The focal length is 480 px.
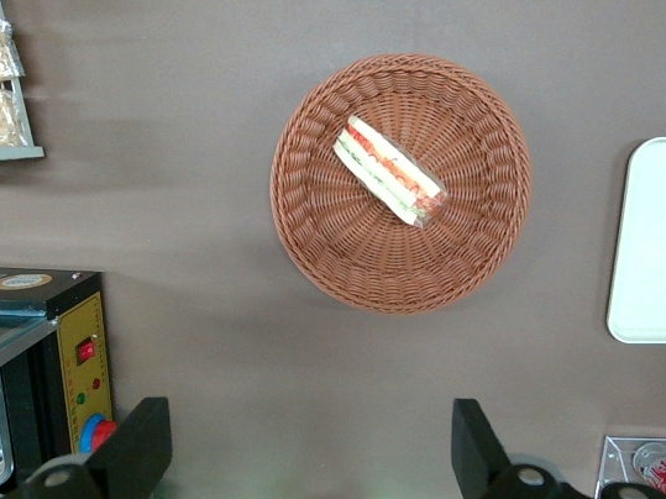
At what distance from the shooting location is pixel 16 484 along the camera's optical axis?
1.902 ft

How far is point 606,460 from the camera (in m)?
0.664

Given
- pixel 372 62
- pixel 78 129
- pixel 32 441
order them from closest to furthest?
pixel 372 62
pixel 32 441
pixel 78 129

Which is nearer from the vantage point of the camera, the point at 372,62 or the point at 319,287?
the point at 372,62

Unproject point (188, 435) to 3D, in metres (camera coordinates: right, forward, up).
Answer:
(-0.206, 0.689, -0.266)

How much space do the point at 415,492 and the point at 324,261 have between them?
381mm

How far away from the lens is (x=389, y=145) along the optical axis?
1.642ft

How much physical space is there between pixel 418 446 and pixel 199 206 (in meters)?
0.447

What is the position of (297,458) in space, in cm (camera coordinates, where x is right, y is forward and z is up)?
(-5.1, 69.0, -30.2)

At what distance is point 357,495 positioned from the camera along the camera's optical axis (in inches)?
27.53

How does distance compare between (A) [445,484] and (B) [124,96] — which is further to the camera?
(A) [445,484]

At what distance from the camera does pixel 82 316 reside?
58.9 centimetres

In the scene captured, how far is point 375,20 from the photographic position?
1.799ft

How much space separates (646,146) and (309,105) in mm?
406

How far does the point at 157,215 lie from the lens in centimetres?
61.6

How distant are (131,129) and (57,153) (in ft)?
0.331

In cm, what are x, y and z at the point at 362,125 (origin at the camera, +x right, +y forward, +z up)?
(3.3, 52.4, 13.6)

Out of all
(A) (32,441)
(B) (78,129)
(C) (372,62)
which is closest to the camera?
(C) (372,62)

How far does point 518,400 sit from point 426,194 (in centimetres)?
36.1

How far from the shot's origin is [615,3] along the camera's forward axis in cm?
53.0

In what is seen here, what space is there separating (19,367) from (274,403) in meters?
0.308

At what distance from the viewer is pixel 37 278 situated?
23.61 inches

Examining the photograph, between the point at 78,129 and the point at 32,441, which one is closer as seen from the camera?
the point at 32,441
